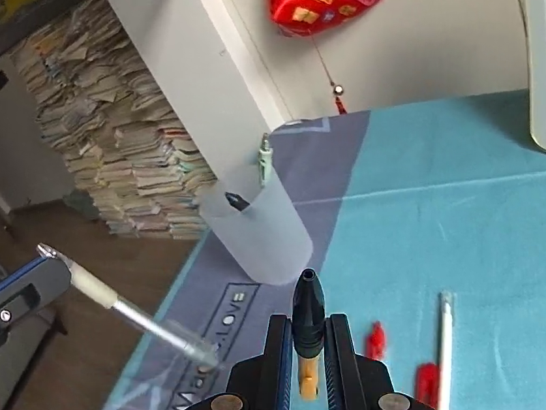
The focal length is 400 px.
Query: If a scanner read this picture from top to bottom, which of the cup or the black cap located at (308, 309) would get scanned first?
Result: The cup.
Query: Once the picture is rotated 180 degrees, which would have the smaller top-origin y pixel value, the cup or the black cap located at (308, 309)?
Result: The black cap.
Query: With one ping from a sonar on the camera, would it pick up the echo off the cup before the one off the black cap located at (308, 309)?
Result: No.
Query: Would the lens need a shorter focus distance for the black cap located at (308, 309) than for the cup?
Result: Yes.
